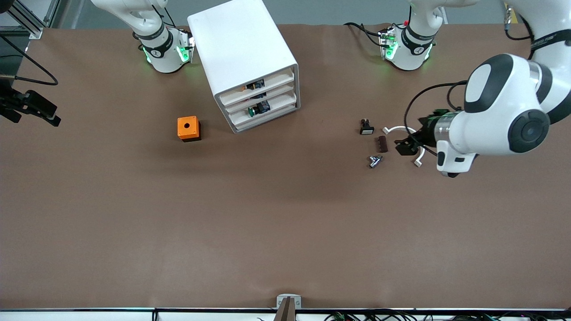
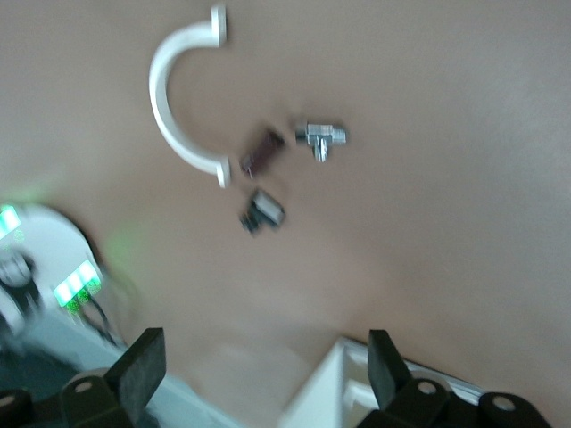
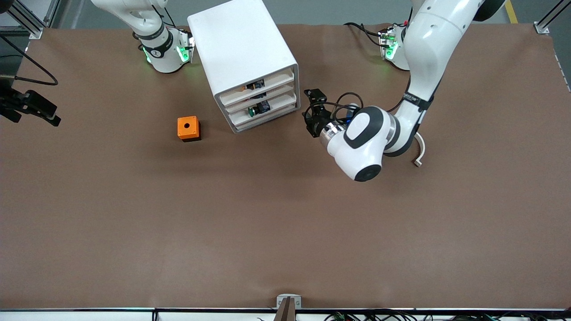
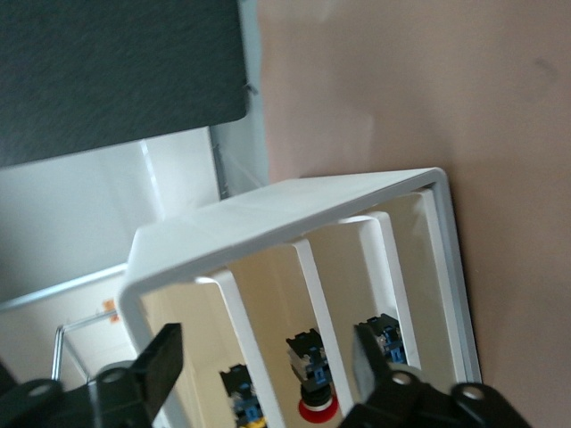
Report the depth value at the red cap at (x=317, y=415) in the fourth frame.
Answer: Looks like 31.7 centimetres.
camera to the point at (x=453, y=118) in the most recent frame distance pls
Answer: That's 30.3 centimetres.
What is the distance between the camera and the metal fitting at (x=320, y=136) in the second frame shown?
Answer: Estimated at 40.0 centimetres.
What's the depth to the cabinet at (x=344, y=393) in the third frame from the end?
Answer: Around 52.0 centimetres.
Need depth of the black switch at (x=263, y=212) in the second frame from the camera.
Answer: The depth is 46.3 centimetres.
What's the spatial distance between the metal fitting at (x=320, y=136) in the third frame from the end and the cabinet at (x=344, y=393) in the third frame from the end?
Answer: Somewhere around 38.2 centimetres.
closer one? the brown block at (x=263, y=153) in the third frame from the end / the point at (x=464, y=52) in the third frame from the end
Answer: The point at (x=464, y=52) in the third frame from the end, I think.
